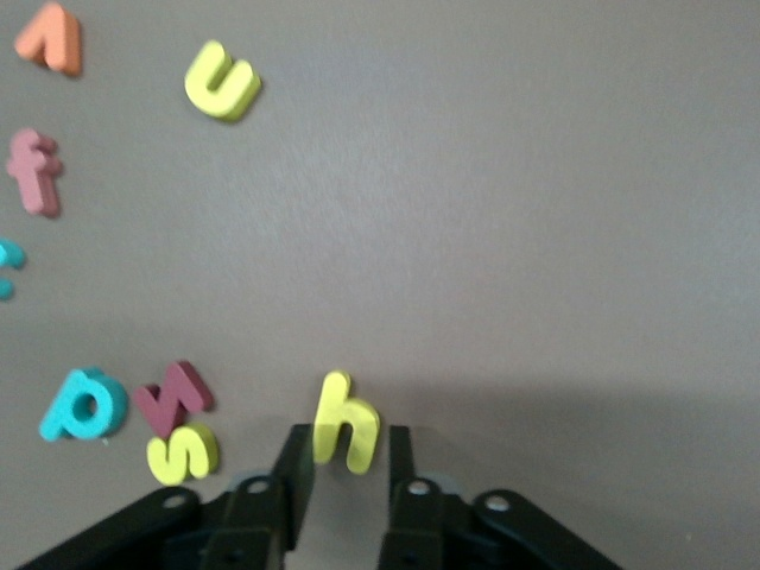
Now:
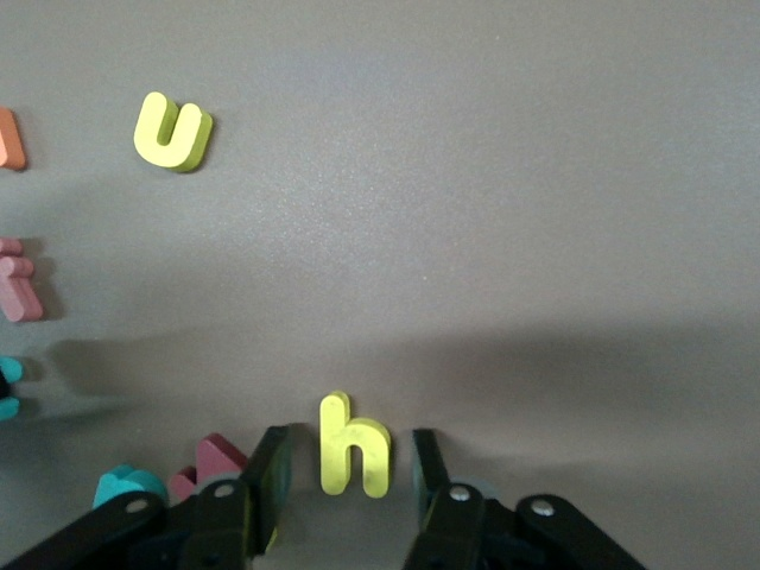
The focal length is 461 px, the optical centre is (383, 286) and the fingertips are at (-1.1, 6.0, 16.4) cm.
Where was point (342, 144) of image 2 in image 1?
[369, 135]
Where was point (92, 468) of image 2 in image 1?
[62, 360]
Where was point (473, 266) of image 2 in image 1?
[453, 275]
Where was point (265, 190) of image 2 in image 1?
[290, 157]
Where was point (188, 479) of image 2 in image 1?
[151, 394]
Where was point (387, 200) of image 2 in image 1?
[395, 197]
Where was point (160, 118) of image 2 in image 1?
[214, 66]
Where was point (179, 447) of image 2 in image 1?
[149, 363]
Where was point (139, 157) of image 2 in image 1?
[185, 96]
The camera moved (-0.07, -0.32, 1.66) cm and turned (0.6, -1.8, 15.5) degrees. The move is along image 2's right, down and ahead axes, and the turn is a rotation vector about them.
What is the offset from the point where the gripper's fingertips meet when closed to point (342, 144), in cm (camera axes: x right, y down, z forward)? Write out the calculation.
Match in image 1: (369, 135)
Lens distortion: small
Corrected for the turn = (369, 135) rotated by (-0.6, 1.8, -15.5) degrees = (344, 148)
Disparity in y = 148 − 144 = 4 px, too small to triangulate
Depth ≈ 16.0 cm
Right of the camera = (x − centre x) × depth / focal length = (342 − 383) × 16.0 / 461 = -1.4 cm
Down from the camera = (y − centre y) × depth / focal length = (144 − 286) × 16.0 / 461 = -4.9 cm
From the fingertips = (right, down, depth) − fingertips = (-1.4, -4.9, 16.0) − (-1.1, 6.0, 16.4) = (-0.3, -10.9, -0.4) cm
Between the fingers? no
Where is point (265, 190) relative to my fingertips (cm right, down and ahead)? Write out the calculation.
Match in image 1: (290, 157)
Lens distortion: small, but the point shifts too little to triangulate reliably
Depth ≈ 16.5 cm
Right of the camera = (x − centre x) × depth / focal length = (265 − 383) × 16.5 / 461 = -4.2 cm
Down from the camera = (y − centre y) × depth / focal length = (190 − 286) × 16.5 / 461 = -3.4 cm
From the fingertips = (right, down, depth) − fingertips = (-4.2, -3.4, 16.5) − (-1.1, 6.0, 16.4) = (-3.1, -9.4, 0.1) cm
Between the fingers? no
